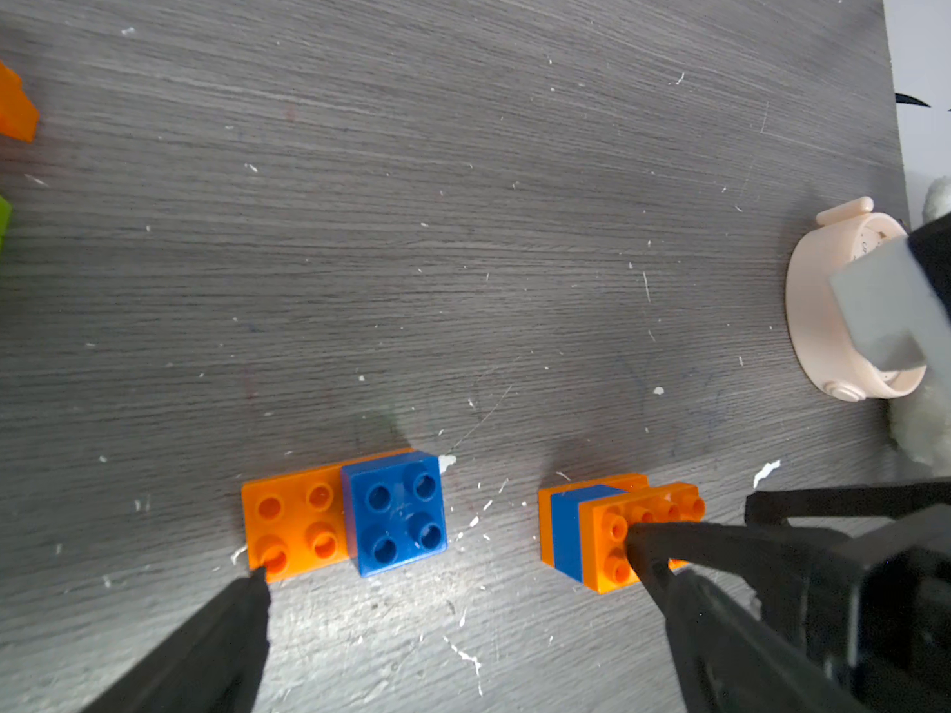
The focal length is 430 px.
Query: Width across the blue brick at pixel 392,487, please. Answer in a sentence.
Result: A grasp on the blue brick at pixel 392,487 requires a jaw opening of about 3.3 cm.
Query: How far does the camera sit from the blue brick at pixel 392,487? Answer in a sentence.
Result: The blue brick at pixel 392,487 appears at a camera distance of 14.3 cm.
